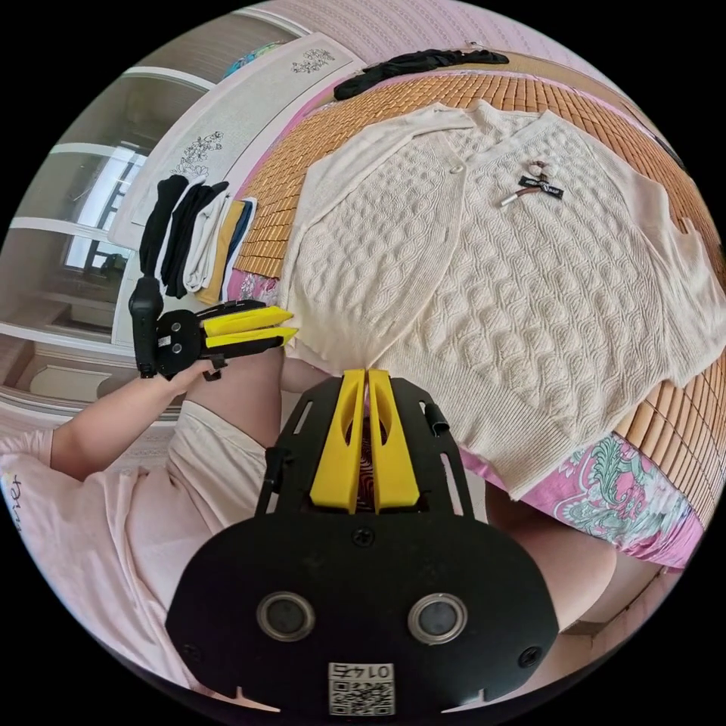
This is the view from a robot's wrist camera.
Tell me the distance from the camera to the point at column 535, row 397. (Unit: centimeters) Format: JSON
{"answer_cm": 13.2}
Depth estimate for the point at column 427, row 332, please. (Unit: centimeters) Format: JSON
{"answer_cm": 18.8}
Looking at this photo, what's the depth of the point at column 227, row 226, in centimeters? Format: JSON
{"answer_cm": 42.2}
